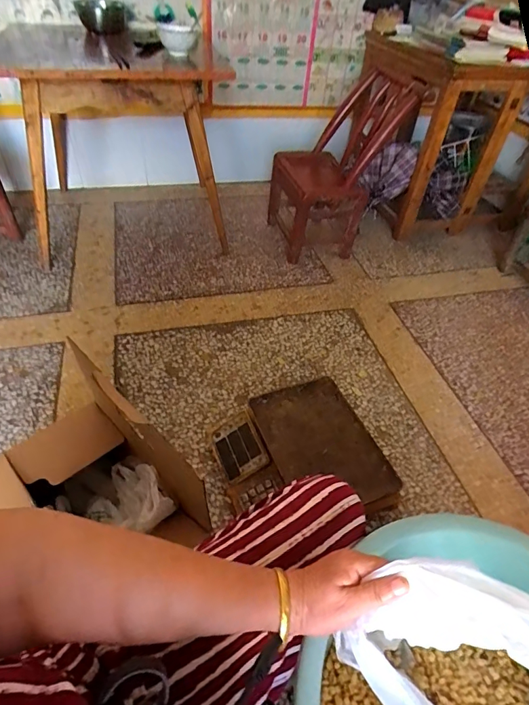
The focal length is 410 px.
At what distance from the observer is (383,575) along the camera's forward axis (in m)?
0.35

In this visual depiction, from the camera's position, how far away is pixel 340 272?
1907 mm

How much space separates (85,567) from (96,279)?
177.2 cm

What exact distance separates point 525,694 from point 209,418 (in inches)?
32.43

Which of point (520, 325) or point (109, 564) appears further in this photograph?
point (520, 325)

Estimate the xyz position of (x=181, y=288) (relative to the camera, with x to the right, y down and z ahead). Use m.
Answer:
(-0.330, -0.255, 1.638)

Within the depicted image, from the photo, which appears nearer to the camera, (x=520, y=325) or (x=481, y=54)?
(x=481, y=54)

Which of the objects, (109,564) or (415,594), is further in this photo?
(415,594)

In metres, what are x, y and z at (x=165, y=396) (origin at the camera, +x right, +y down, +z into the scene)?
(-0.285, 0.126, 1.191)

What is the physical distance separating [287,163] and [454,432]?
1252 mm

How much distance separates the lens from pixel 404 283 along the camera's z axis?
6.568ft

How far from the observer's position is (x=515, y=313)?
1.56 metres

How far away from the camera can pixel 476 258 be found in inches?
73.59

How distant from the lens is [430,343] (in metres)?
1.42

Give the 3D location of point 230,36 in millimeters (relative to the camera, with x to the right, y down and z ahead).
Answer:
(-129, -1218, 1586)

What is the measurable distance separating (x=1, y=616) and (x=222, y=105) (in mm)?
1927

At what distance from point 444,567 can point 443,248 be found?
1.88 meters

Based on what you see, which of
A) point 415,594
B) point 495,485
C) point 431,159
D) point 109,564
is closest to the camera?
point 109,564

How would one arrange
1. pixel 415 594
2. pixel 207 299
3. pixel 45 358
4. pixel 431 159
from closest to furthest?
pixel 415 594
pixel 45 358
pixel 207 299
pixel 431 159

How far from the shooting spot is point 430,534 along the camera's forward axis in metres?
0.47

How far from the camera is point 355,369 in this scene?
50.65 inches

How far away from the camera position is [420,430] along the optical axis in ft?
3.75

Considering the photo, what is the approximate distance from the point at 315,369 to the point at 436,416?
37.4 cm
